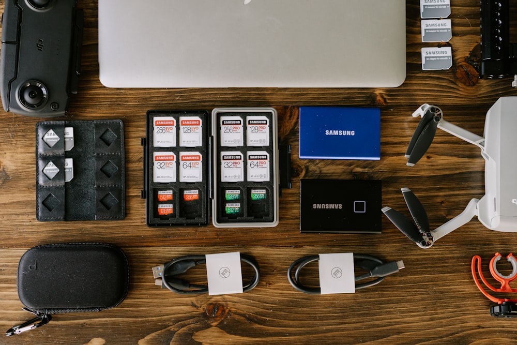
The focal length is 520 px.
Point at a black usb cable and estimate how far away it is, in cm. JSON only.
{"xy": [359, 261], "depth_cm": 55.3}
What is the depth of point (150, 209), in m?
0.54
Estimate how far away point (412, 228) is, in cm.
52.5
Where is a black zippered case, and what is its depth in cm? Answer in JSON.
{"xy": [71, 279], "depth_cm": 53.9}
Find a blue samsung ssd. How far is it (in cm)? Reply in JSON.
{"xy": [339, 132], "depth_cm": 54.6}
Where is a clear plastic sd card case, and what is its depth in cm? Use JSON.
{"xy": [212, 168], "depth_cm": 54.1}
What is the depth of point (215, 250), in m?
0.56
